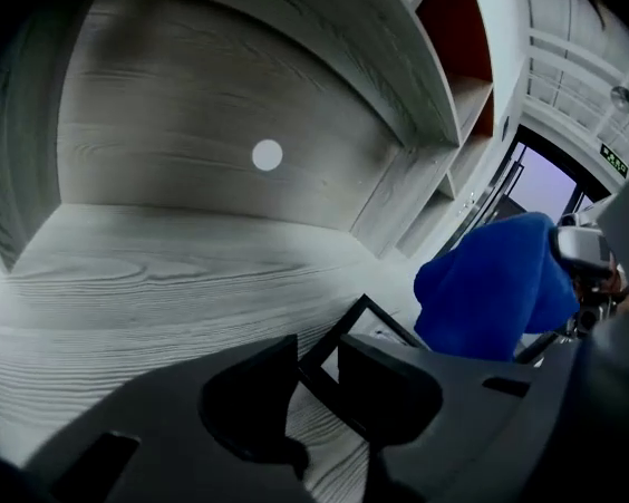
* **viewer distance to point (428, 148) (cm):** 31.2
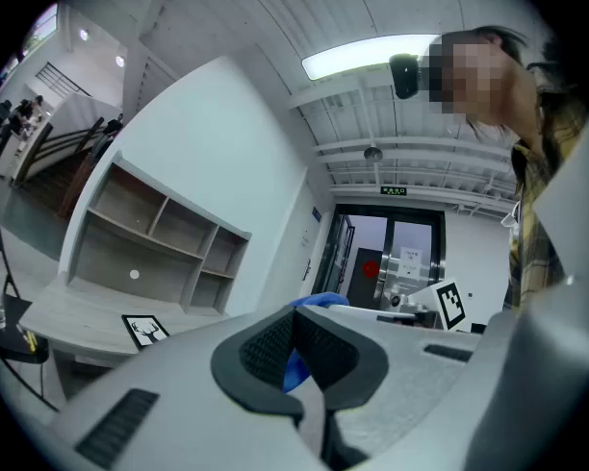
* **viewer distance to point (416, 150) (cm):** 124.3
